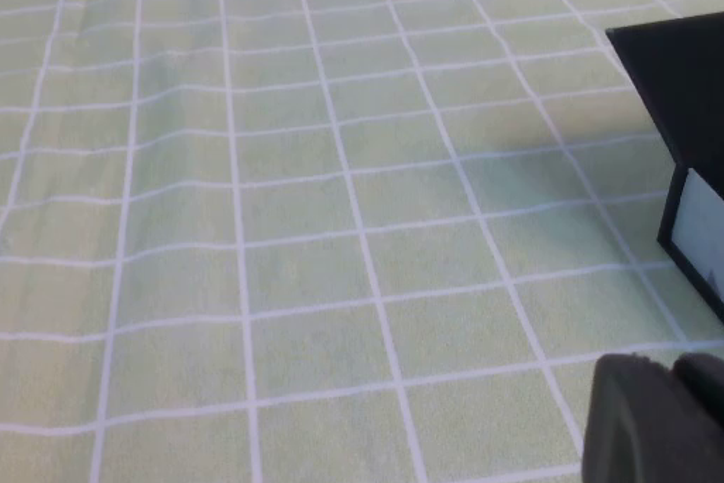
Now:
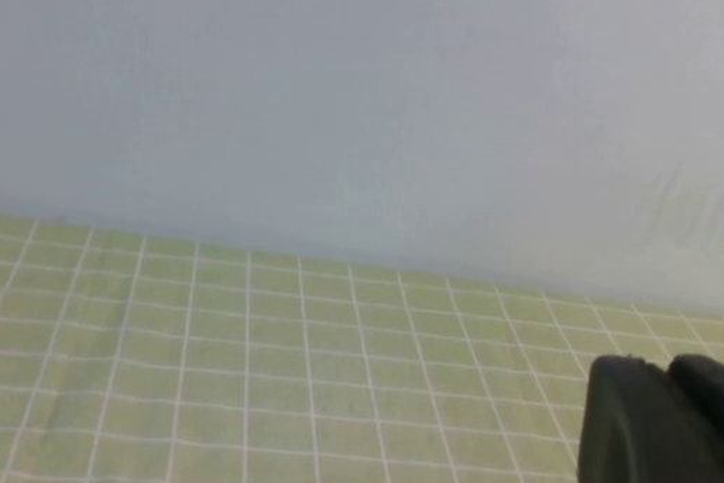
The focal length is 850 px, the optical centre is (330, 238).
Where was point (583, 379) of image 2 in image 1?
out of view
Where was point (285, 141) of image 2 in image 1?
out of view
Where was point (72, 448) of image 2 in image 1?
[112, 40]
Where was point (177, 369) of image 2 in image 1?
out of view
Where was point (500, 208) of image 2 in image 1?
out of view
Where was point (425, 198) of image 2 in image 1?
out of view
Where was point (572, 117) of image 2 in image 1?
out of view
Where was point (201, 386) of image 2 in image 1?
out of view
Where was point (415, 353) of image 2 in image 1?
out of view
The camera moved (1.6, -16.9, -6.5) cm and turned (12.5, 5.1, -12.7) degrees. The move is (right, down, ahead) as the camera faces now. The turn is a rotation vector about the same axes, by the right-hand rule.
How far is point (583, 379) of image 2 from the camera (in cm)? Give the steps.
In image 1: out of view, so can't triangulate
Depth by eye ≈ 71.8 cm
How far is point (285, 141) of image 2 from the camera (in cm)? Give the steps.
In image 1: out of view, so can't triangulate
Depth by eye ≈ 75.0 cm
